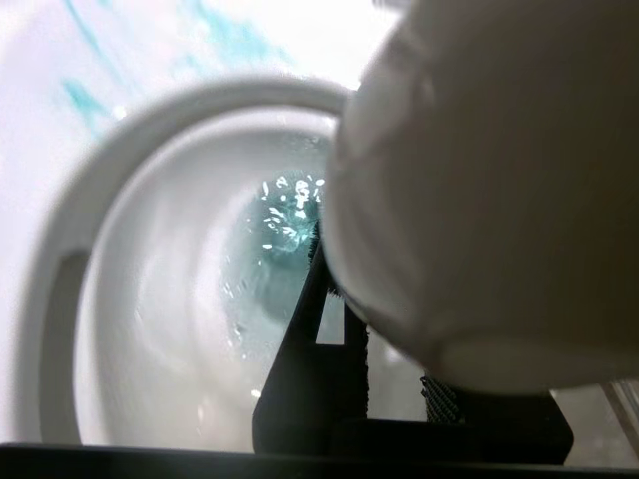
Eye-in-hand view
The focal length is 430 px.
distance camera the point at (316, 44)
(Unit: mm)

The camera is 240 mm from the point at (316, 44).

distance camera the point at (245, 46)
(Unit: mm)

The camera is 241 mm from the point at (245, 46).

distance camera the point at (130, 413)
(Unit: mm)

The camera is 347 mm from the point at (130, 413).

